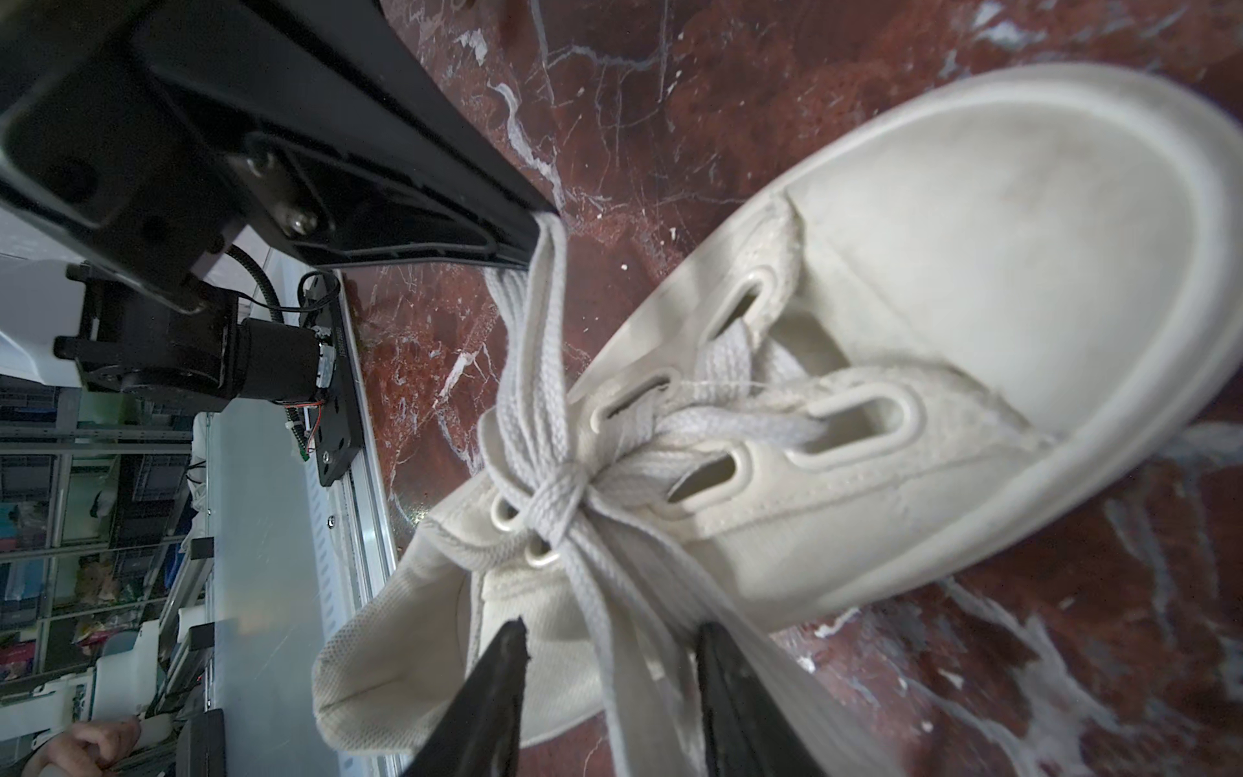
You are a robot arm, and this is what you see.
Q: If the knot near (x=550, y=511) were pushed sideways until it fit snugly against the shoe, which way would it travel in the photo, right or left?
A: right
Q: If this photo were flipped horizontally, left to right, would the knot be on the right or left side of the shoe?
A: right
